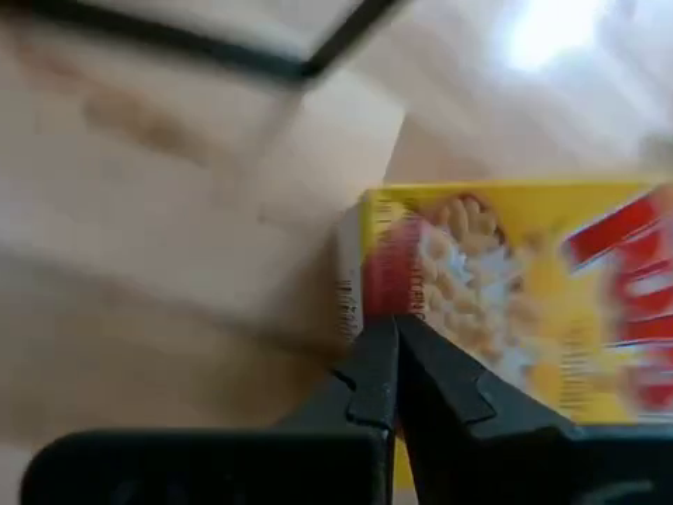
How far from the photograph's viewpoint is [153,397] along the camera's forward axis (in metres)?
0.116

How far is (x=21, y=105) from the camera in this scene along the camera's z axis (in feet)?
0.352

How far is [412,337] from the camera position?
8.9cm

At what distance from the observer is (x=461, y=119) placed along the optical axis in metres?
0.177

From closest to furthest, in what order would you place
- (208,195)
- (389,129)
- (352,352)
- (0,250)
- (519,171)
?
(352,352) → (0,250) → (208,195) → (389,129) → (519,171)

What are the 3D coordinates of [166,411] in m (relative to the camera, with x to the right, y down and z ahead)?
(-0.043, 0.041, 0.118)

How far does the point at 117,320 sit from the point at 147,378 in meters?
0.016

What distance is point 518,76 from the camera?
0.635 feet

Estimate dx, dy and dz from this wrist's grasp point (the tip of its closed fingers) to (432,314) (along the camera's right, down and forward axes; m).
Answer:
(0.010, -0.002, 0.012)

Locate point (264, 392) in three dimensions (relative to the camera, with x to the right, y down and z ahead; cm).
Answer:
(-2.1, 4.0, 13.2)

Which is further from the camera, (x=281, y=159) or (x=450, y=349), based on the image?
(x=281, y=159)

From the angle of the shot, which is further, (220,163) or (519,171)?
(519,171)

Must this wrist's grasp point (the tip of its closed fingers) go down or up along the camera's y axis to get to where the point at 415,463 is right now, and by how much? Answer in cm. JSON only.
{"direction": "down", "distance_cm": 2.1}

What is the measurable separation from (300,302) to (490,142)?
10.5 cm

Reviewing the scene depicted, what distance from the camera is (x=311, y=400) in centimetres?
6.5

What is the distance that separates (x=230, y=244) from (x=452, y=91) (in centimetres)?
10.7

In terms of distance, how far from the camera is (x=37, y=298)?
0.106 metres

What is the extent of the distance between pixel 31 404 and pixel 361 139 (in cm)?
11.5

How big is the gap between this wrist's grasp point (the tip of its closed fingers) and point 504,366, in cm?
3.6

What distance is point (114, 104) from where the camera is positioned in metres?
0.116

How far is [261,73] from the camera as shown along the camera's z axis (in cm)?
13.7

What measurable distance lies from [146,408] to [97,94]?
0.079 m

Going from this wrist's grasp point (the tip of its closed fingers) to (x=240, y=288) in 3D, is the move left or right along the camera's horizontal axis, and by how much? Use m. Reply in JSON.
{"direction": "left", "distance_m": 0.042}

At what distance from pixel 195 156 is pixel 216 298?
0.039m

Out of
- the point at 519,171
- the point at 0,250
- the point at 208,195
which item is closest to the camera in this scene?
the point at 0,250

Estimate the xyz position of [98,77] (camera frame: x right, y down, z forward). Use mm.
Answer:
(-59, -43, 115)

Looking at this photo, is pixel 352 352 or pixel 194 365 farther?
pixel 194 365
